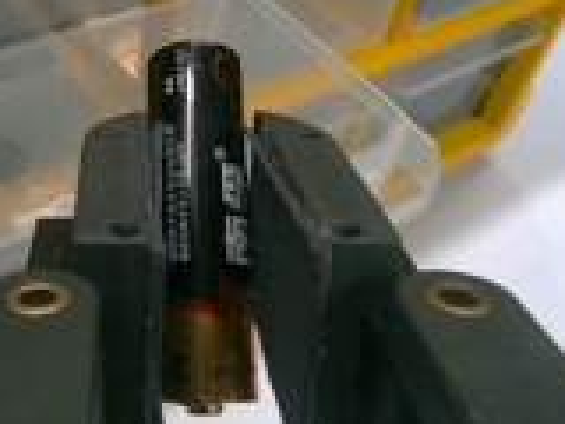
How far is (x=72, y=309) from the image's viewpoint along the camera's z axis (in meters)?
0.07

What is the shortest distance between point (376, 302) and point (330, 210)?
1.0 cm

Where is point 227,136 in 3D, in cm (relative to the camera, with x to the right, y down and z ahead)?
(-0.8, -1.1, 10.7)

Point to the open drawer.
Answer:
(79, 150)

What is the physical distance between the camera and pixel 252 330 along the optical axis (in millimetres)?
98

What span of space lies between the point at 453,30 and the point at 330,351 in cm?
30.7

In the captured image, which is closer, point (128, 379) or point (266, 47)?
point (128, 379)

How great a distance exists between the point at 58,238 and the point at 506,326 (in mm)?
49

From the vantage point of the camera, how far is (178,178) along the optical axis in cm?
10.1

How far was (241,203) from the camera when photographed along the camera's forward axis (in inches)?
3.98

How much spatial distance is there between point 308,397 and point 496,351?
0.86 inches

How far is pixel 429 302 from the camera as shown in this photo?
0.07 metres

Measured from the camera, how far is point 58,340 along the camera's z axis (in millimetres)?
65

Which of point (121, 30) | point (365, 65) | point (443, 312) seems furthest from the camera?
point (365, 65)

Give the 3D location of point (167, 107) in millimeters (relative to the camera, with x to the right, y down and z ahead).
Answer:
(-17, -15, 109)

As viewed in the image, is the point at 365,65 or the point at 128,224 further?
the point at 365,65

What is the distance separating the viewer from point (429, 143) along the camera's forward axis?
0.18 meters

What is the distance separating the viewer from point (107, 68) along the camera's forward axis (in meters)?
0.20
